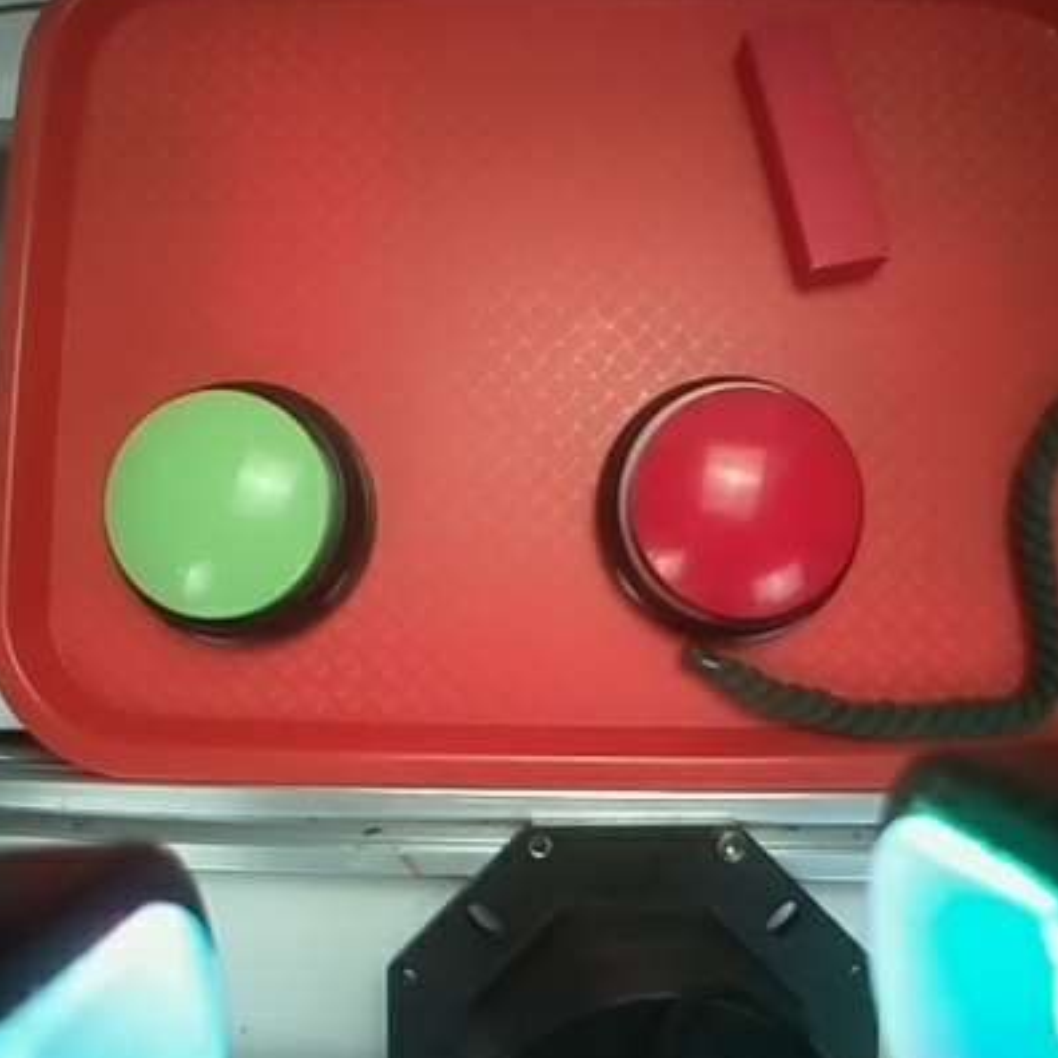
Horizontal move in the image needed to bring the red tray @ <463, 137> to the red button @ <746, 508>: right.
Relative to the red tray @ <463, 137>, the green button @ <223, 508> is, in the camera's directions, 0.07 metres left, 0.13 metres down and 0.04 metres back.
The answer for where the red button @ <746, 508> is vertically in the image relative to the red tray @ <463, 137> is down.
